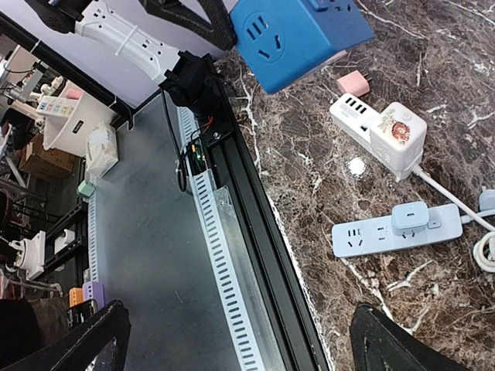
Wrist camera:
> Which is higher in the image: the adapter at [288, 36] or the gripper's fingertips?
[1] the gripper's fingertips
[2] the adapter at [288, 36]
[2]
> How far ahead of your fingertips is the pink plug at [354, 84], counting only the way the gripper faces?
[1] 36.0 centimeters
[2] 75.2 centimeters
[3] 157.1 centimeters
[1]
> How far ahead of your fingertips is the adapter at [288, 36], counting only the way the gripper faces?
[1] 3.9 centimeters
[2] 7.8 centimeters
[2]
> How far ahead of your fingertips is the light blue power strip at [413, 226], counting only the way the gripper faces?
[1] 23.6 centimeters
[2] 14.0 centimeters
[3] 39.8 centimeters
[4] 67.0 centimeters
[2]
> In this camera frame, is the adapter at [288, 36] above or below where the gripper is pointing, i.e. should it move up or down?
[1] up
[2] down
[1]
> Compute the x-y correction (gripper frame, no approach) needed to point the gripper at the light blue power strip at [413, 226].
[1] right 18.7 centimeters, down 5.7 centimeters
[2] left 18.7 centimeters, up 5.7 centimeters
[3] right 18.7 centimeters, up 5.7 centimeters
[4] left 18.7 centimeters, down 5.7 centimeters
[1]
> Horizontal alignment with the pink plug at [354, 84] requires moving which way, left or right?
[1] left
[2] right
[2]
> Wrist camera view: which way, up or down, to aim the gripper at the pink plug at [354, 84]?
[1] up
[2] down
[1]
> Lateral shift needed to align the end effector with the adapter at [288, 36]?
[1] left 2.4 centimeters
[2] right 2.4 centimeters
[2]
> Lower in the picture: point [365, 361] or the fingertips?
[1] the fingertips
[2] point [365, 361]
[2]
